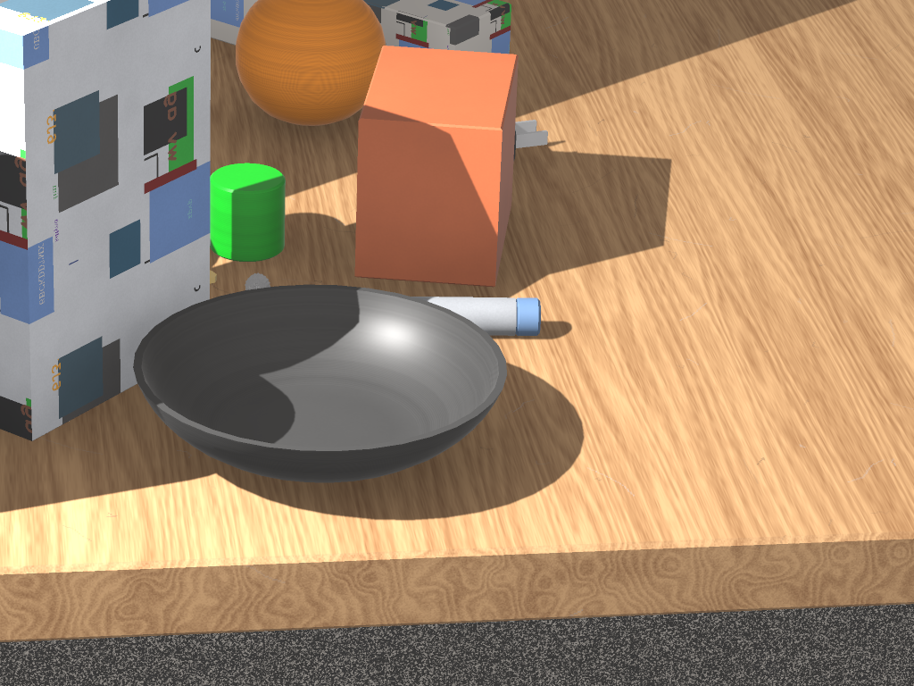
Estimate how far from the lens the cylinder at (247, 212) is. In m, please. Digits only.
1.35
Distance from camera to the bowl at (319, 380): does it exceed 3 meters?
no
From the camera, how far is the box at (436, 166)? In m, please. Digits only.
1.32
distance from camera to point (243, 45)? In m, please. Digits only.
1.47
